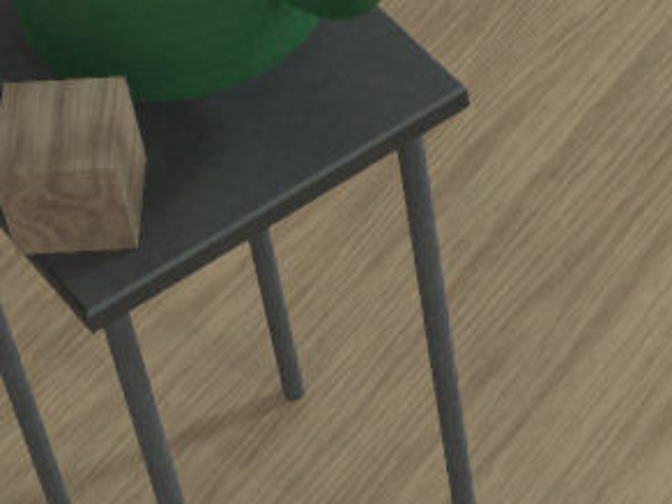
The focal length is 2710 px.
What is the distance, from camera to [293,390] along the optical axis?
0.886 metres

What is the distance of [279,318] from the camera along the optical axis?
85.7 cm

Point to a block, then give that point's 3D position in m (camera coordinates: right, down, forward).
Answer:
(70, 166), at (-0.059, -0.019, 0.613)

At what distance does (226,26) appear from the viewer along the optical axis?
2.122 feet

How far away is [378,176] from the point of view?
0.948m

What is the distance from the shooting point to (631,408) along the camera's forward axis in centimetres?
87.1

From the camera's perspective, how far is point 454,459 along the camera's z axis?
2.536ft
